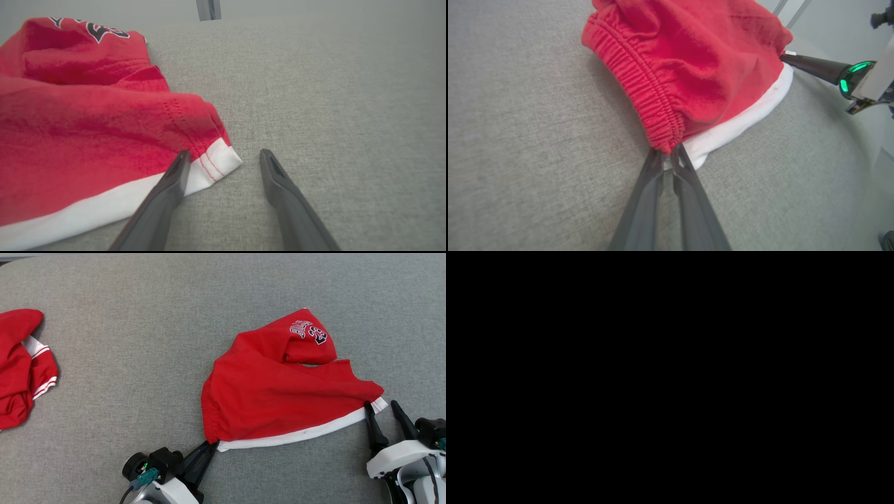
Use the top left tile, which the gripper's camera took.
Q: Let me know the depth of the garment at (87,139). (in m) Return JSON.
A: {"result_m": 0.103}
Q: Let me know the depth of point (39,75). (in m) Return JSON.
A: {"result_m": 0.121}
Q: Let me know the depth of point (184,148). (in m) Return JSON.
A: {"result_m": 0.104}
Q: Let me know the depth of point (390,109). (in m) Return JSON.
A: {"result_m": 0.111}
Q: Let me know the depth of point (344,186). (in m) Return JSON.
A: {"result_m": 0.086}
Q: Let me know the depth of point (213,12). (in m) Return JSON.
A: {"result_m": 0.523}
